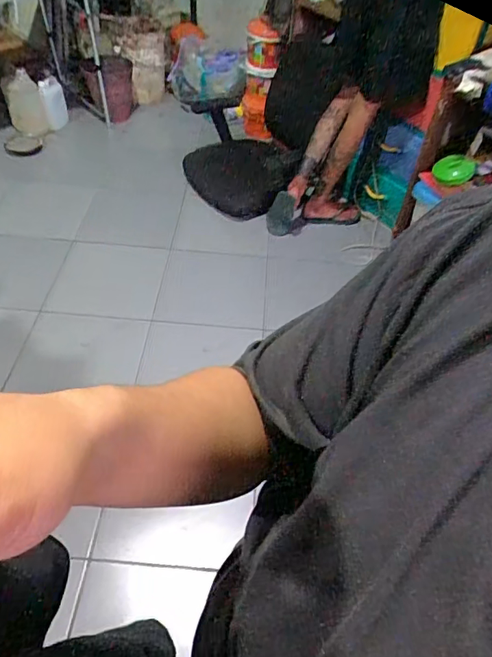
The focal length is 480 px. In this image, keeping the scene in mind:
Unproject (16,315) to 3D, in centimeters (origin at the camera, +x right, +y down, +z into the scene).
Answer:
(-77.8, -4.5, 164.2)

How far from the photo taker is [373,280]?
0.885 feet

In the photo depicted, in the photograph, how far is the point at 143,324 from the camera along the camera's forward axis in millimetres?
1738

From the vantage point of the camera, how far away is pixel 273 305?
1.95 m

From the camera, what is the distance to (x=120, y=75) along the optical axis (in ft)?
7.81

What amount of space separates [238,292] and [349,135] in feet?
2.38

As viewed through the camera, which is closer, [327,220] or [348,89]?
[348,89]

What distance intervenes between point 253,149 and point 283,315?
655 mm

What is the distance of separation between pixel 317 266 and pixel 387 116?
1.951 ft

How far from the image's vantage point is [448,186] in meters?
1.55

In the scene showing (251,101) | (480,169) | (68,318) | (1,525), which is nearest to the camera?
(1,525)

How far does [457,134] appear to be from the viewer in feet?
4.75

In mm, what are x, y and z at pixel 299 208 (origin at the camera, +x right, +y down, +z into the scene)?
(210, -476, 1916)

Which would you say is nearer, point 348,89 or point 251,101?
point 348,89

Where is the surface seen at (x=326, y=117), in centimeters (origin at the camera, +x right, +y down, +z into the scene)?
(27.2, -71.1, 163.2)

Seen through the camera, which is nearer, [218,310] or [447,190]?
[447,190]

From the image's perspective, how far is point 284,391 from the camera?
29.7cm

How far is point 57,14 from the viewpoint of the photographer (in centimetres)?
234.9

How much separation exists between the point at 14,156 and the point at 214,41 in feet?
3.82

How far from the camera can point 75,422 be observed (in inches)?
6.63

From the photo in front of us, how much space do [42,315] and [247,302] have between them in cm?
79.5

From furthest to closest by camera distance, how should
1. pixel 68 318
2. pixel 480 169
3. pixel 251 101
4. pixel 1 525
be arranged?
1. pixel 251 101
2. pixel 68 318
3. pixel 480 169
4. pixel 1 525

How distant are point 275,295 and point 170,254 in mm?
443
